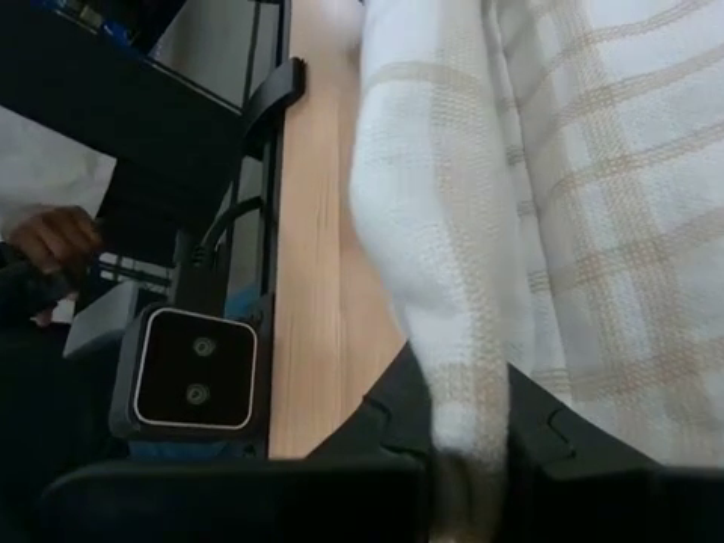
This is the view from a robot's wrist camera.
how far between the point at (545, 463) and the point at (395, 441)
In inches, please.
0.7 inches
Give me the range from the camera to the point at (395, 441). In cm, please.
6.2 centimeters
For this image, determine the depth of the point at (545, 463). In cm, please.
5.7 centimeters
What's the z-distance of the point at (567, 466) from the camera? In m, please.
0.054 meters
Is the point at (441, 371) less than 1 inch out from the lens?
no
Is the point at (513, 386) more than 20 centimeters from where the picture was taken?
no
